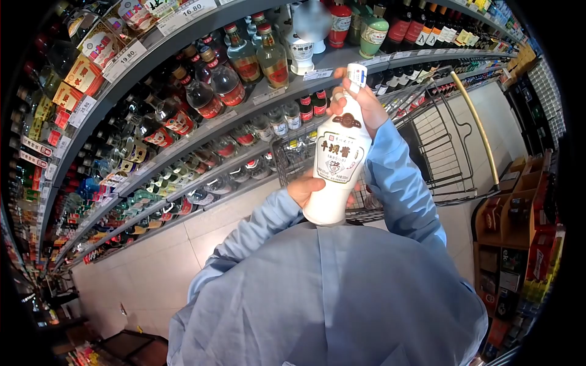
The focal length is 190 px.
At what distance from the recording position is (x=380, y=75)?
638 millimetres

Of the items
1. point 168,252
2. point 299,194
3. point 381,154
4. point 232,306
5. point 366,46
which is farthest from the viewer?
point 168,252

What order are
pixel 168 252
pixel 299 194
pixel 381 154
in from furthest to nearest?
pixel 168 252
pixel 299 194
pixel 381 154

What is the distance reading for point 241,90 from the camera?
1.604ft

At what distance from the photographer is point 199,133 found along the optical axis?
0.56m

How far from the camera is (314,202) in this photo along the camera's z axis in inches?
11.59

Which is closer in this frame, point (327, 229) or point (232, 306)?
point (232, 306)

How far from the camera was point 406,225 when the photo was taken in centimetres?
28.4

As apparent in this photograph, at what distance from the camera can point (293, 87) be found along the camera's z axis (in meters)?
0.53

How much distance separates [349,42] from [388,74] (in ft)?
0.88

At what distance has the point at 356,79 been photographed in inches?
8.97

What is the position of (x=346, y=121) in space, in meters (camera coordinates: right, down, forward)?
(0.088, -0.083, 0.243)

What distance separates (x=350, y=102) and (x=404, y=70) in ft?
2.51

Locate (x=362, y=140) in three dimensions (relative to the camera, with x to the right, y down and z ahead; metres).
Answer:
(0.113, -0.058, 0.248)

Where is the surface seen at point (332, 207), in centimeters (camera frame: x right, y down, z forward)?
(7.8, 4.1, 28.9)

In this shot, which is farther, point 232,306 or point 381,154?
point 381,154

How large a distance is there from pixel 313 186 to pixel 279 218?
0.11 metres

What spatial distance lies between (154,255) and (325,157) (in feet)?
6.70

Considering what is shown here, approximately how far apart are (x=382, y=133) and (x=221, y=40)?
0.55 m

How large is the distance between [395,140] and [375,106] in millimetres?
64

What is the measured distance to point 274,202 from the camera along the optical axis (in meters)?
0.35

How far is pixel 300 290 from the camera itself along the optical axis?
0.19 m

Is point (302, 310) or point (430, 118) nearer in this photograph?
point (302, 310)
